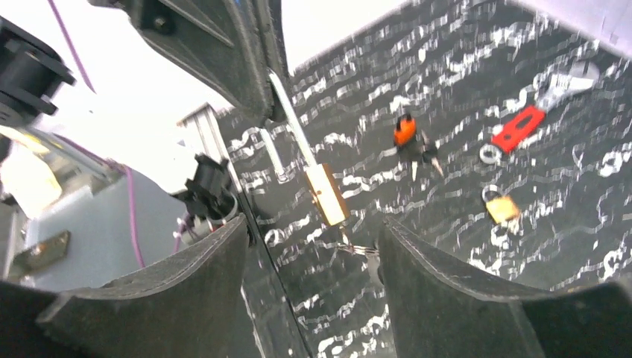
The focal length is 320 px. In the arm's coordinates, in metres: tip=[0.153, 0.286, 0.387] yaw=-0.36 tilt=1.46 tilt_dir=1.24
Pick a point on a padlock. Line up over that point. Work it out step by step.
Padlock: pixel (326, 194)
Spot straight below the gripper: (391, 336)
Error right in the image: about 0.012 m (measured in the arm's xy plane; from this camera angle, the point appears left of the landing spot)
Error up in the image: about 0.005 m
Image right, in the arm's axes = (cos(yaw), sin(yaw)) = (cos(-0.36), sin(-0.36)) = (0.936, -0.352)
Image up, in the arm's axes = (-sin(yaw), cos(yaw)) = (0.352, 0.936)
Move = error right * image right + error up * image up = 0.012 * (0.936, -0.352) + 0.005 * (0.352, 0.936) = (0.013, 0.000) m
New position = tip + move = (0.153, 0.286) + (0.013, 0.000) = (0.166, 0.286) m
Length of the move = sqrt(0.013^2 + 0.000^2) = 0.013 m
Lined up before the move (within 0.02 m)? 0.013 < 0.02, so yes
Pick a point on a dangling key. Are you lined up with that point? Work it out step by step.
Dangling key: pixel (364, 250)
Spot straight below the gripper: (391, 336)
Error right in the image: about -0.024 m
Error up in the image: about 0.126 m
Image right, in the arm's axes = (cos(yaw), sin(yaw)) = (cos(-0.36), sin(-0.36)) = (0.936, -0.352)
Image up, in the arm's axes = (-sin(yaw), cos(yaw)) = (0.352, 0.936)
Move = error right * image right + error up * image up = -0.024 * (0.936, -0.352) + 0.126 * (0.352, 0.936) = (0.022, 0.126) m
New position = tip + move = (0.153, 0.286) + (0.022, 0.126) = (0.175, 0.412) m
Length of the move = sqrt(0.022^2 + 0.126^2) = 0.128 m
Lined up (within 0.02 m)? 0.128 >= 0.02, so no
